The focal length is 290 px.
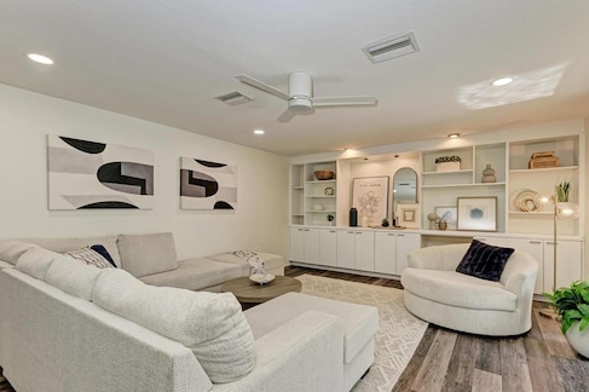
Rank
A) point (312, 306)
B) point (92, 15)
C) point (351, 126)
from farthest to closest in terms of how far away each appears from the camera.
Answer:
point (351, 126), point (312, 306), point (92, 15)

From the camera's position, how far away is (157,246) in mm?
3671

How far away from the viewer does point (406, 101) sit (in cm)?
294

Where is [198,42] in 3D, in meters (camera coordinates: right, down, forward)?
(-0.62, -1.01, 2.03)

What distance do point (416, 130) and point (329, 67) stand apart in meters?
2.27

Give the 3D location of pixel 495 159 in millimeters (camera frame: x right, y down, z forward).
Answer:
(3095, -558, 4253)

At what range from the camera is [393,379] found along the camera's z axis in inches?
79.2

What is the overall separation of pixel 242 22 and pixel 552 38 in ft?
6.39

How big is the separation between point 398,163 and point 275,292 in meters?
3.58

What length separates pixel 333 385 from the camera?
1542 millimetres

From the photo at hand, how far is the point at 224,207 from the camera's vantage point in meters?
4.80

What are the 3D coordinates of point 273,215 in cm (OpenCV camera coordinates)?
(-38, 41, 583)

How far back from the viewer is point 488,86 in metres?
2.55

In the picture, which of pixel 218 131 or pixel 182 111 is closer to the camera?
pixel 182 111

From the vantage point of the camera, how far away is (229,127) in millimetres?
4072

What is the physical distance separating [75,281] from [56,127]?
243 centimetres

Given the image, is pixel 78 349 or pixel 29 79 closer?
pixel 78 349

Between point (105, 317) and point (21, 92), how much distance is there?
294cm

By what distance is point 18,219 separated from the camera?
2948mm

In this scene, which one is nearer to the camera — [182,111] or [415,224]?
[182,111]

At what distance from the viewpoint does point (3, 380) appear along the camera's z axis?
2231mm

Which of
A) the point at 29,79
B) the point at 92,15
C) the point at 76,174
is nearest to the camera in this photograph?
the point at 92,15

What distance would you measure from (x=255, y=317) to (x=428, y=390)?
1303mm
